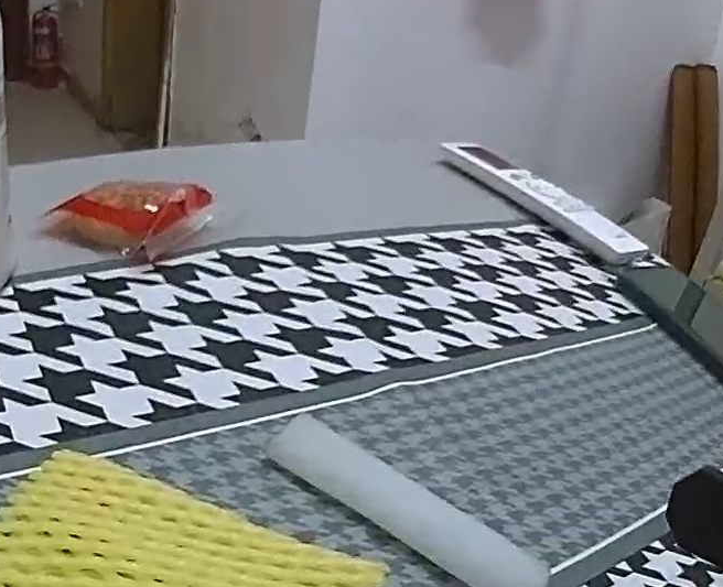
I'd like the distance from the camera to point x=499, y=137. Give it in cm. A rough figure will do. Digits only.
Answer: 174
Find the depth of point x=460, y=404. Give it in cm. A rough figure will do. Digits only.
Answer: 29
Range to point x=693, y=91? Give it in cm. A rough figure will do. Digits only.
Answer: 209
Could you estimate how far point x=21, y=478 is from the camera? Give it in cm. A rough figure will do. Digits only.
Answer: 20
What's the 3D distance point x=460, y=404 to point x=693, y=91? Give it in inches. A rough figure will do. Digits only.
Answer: 89
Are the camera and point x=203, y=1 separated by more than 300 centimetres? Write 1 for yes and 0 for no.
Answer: 0
